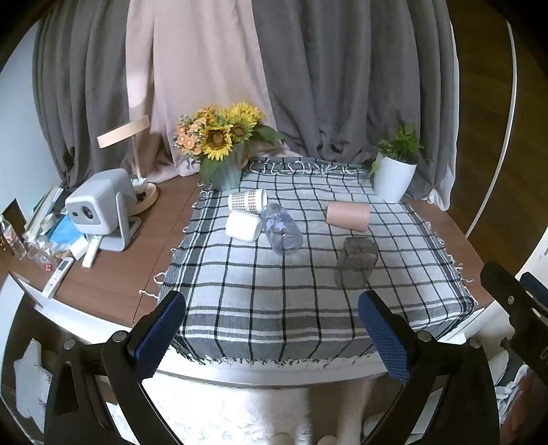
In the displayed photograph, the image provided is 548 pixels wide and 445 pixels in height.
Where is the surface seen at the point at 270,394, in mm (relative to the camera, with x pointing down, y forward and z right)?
(752, 769, -6)

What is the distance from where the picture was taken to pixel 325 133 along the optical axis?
2.232 ft

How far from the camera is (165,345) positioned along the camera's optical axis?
0.079 meters

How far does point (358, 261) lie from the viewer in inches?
13.71

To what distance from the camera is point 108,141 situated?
1.361 ft

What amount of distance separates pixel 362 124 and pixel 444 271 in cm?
53.3

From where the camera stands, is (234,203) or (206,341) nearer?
(206,341)

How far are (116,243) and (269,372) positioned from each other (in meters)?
0.545

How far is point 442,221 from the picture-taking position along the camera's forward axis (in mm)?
569

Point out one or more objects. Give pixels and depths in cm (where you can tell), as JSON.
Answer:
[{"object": "clear bottle", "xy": [282, 228]}, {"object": "white cup", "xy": [243, 226], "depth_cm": 46.0}, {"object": "clear grey glass cup", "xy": [356, 262]}, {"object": "dotted cup", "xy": [247, 200], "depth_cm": 53.5}, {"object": "checked cloth", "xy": [291, 291], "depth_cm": 39.2}, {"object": "projector", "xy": [99, 205], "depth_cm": 35.9}]

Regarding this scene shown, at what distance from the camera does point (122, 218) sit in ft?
1.432

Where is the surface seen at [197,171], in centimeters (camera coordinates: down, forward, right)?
(-24.6, 78.6, -29.5)

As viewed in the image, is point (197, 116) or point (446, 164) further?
point (446, 164)

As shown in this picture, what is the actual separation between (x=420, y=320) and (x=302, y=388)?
753mm

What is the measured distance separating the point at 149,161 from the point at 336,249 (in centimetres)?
76.6

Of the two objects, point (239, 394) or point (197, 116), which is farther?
point (239, 394)

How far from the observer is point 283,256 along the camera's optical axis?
0.460 m

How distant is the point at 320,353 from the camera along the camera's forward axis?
1.192 feet
